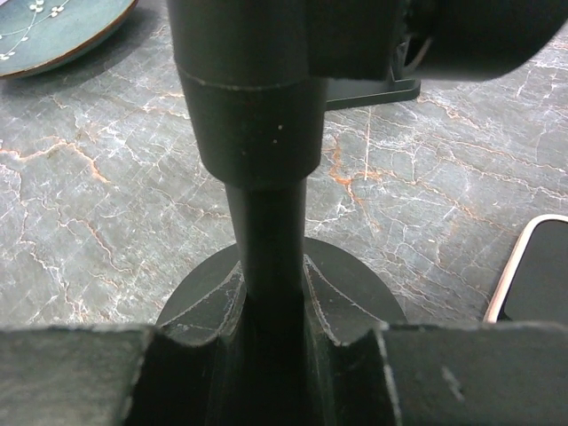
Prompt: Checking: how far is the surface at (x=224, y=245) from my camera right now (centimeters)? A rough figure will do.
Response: Looks like 20 centimeters.

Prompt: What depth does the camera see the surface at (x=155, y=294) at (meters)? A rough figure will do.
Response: Roughly 0.19 meters from the viewpoint.

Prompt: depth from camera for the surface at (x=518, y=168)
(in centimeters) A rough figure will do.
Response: I'd estimate 19 centimeters.

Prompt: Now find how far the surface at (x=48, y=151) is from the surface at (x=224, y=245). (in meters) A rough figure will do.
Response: ~0.19 meters

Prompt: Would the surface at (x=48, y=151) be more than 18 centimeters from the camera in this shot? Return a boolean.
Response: true

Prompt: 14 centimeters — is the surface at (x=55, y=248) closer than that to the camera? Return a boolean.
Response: false

